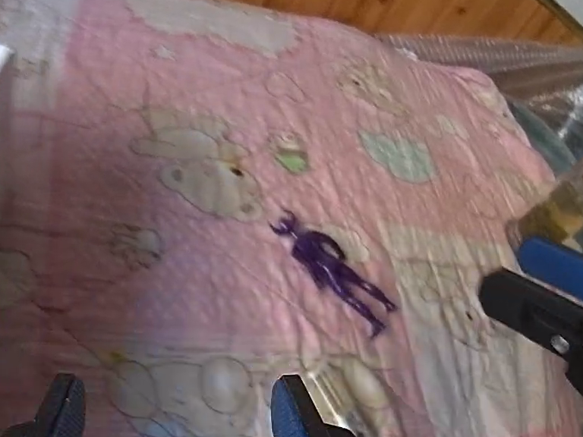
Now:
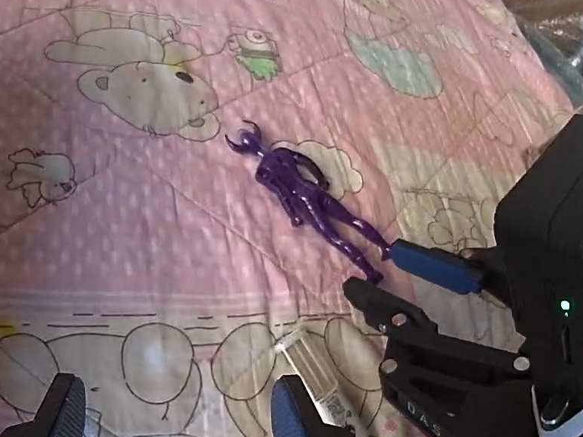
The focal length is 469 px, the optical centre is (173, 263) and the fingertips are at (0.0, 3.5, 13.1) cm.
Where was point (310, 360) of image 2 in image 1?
[332, 386]
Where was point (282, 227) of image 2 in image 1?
[310, 290]
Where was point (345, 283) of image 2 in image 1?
[356, 331]
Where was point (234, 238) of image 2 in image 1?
[276, 297]
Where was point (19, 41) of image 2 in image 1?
[109, 135]
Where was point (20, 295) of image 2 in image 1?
[126, 333]
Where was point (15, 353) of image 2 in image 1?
[124, 374]
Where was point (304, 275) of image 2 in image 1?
[326, 325]
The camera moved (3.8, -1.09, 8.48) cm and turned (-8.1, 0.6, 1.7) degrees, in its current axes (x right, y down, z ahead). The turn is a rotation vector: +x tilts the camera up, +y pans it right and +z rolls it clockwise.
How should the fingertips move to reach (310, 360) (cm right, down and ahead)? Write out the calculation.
In image 1: (332, 386)
Lens distortion: too large to triangulate
Depth ≈ 22.1 cm
Right of the camera ≈ 6.7 cm
Down from the camera ≈ 4.8 cm
From the fingertips = (right, down, depth) - fingertips = (6.7, 4.8, 22.1) - (0.0, 3.5, 13.1) = (6.7, 1.3, 9.0) cm
If I closed now, would that point be between the fingertips? no
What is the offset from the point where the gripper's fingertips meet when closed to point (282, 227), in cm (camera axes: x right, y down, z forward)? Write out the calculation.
In image 1: (310, 290)
Lens distortion: too large to triangulate
Depth ≈ 25.5 cm
Right of the camera = (x - centre x) * depth / focal length = (282 - 173) * 25.5 / 469 = 5.9 cm
Down from the camera = (y - centre y) * depth / focal length = (227 - 263) * 25.5 / 469 = -2.0 cm
From the fingertips = (right, down, depth) - fingertips = (5.9, -2.0, 25.5) - (0.0, 3.5, 13.1) = (5.9, -5.5, 12.4) cm
If I closed now, would that point be between the fingertips? no
